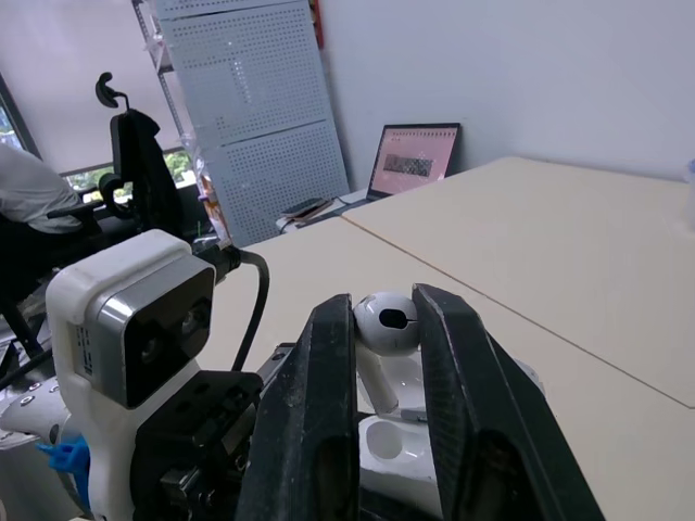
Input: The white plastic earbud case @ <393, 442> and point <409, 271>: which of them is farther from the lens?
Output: point <409, 271>
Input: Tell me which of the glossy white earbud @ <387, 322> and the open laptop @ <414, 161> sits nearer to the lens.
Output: glossy white earbud
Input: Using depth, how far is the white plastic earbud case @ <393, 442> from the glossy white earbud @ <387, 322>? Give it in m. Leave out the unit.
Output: 0.040
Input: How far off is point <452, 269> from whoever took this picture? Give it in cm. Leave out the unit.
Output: 48.7
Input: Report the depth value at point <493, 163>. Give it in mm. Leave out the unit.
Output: 829
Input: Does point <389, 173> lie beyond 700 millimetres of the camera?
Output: Yes
